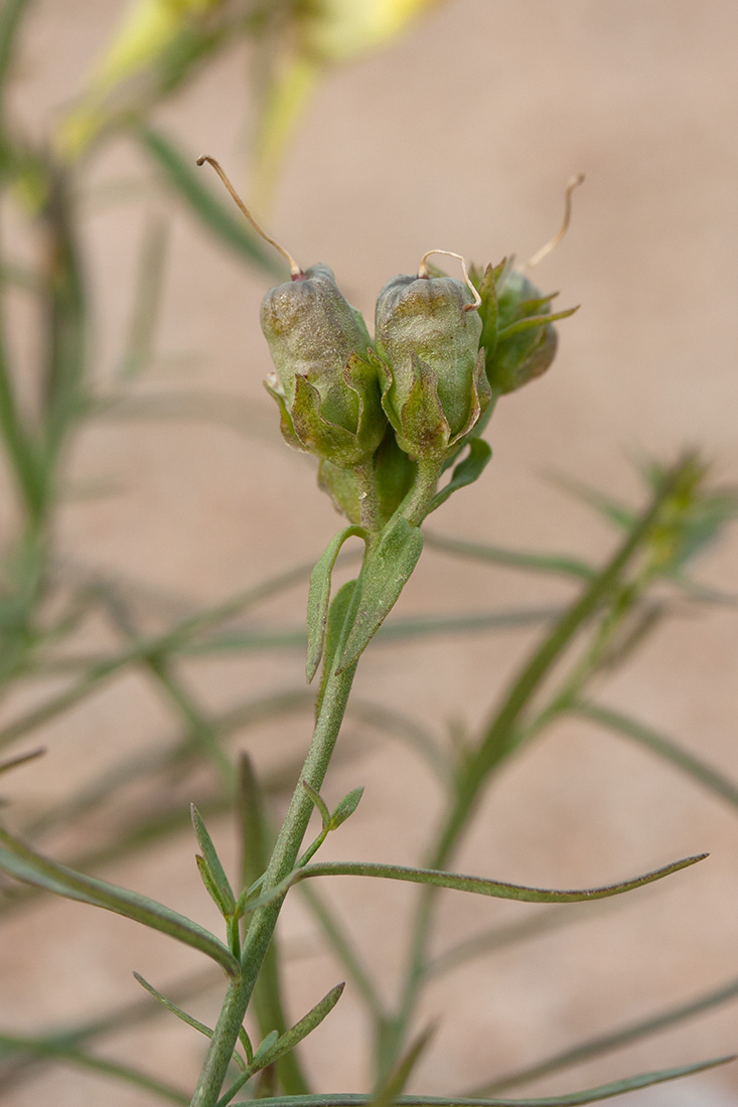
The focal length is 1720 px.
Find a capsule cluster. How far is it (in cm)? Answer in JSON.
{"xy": [397, 371], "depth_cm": 7.8}
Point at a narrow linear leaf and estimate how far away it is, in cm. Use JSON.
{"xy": [470, 881], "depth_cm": 7.3}
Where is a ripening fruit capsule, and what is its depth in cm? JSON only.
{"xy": [321, 368], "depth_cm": 7.9}
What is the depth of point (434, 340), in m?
0.08
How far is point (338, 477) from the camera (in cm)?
8.3
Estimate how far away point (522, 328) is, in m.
0.09
